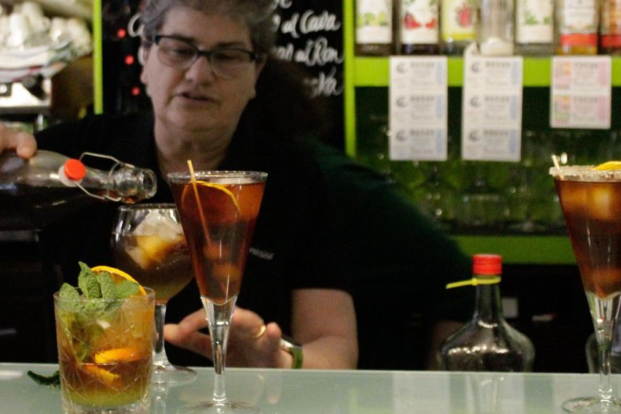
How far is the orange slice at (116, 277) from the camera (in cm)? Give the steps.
Opposite edges: (91, 267), (146, 293)
True size ≈ 6.0 cm
Size in the image = √((146 − 91)² + (293 − 267)²) = 61 px
Focal length ≈ 940 px
Depth = focal length × true size / size in the image = 940 × 6.0 / 61 = 92.5 cm
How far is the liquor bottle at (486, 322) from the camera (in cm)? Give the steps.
Opposite edges: (487, 253), (487, 372)
True size ≈ 14.4 cm
Size in the image = 372 − 253 = 119 px
Depth = focal length × true size / size in the image = 940 × 14.4 / 119 = 113.7 cm
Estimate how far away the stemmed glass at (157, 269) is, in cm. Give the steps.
Opposite edges: (137, 204), (188, 382)
True size ≈ 20.8 cm
Size in the image = √((188 − 137)² + (382 − 204)²) = 185 px
Depth = focal length × true size / size in the image = 940 × 20.8 / 185 = 105.7 cm
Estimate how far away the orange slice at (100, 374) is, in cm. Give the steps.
Opposite edges: (83, 364), (116, 379)
True size ≈ 3.3 cm
Size in the image = √((116 − 83)² + (379 − 364)²) = 36 px
Depth = focal length × true size / size in the image = 940 × 3.3 / 36 = 86.2 cm
